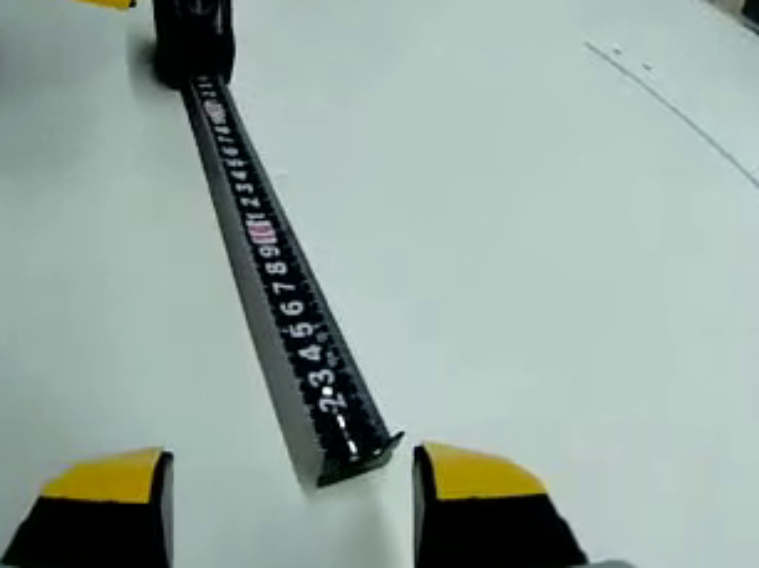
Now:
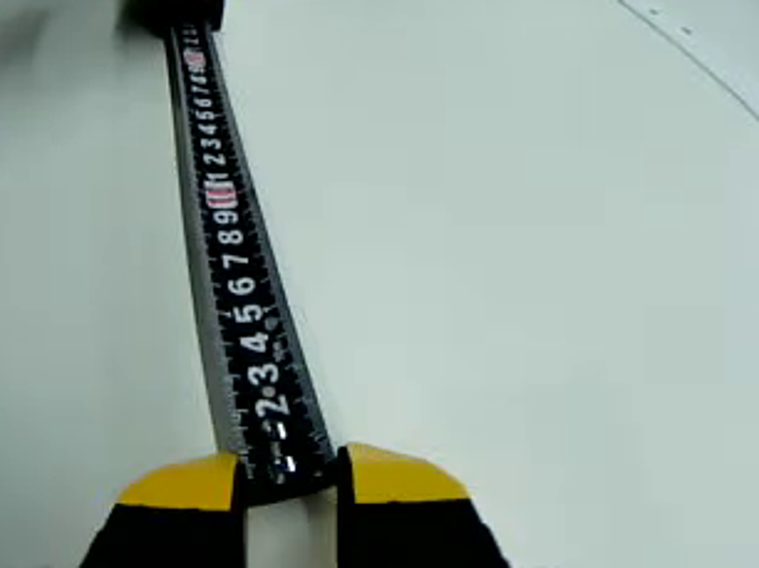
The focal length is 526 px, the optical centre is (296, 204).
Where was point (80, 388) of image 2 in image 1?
[146, 396]
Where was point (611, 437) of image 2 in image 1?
[596, 413]
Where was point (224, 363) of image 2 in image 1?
[290, 369]
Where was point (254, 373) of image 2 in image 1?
[313, 377]
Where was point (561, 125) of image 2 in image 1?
[536, 159]
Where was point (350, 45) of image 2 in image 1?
[347, 92]
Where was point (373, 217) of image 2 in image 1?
[383, 242]
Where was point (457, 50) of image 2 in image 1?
[441, 95]
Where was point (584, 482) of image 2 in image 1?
[577, 449]
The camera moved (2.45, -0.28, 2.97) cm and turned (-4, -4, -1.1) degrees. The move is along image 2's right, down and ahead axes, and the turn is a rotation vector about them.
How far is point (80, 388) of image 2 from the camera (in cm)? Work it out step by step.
In image 1: (146, 396)
Lens distortion: too large to triangulate
Depth by eye: about 14.0 cm
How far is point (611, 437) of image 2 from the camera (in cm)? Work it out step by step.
In image 1: (596, 413)
Lens distortion: too large to triangulate
Depth by eye: about 12.8 cm
